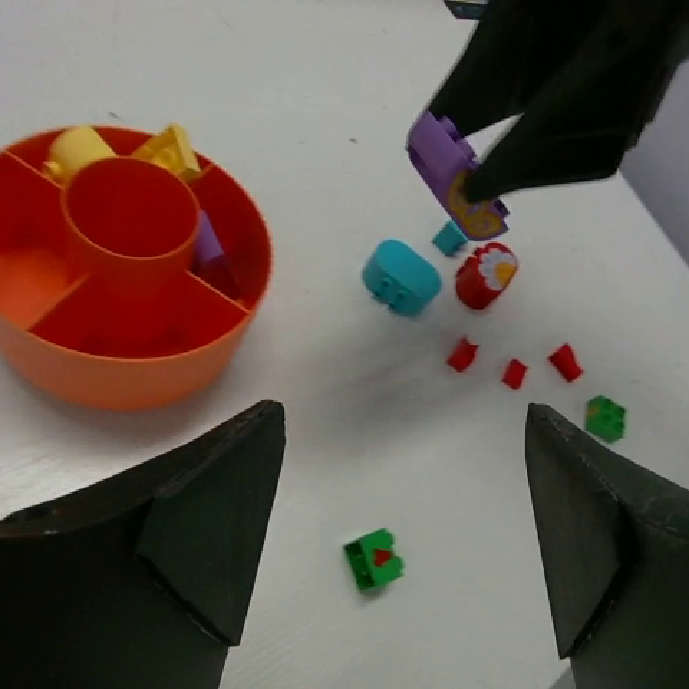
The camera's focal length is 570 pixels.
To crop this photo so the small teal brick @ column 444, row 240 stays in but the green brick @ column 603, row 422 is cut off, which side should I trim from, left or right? right
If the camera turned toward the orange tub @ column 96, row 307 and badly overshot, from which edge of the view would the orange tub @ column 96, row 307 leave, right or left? right
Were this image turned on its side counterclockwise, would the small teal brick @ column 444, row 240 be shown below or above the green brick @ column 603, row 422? below
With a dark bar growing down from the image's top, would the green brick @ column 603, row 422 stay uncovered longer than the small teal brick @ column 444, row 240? yes
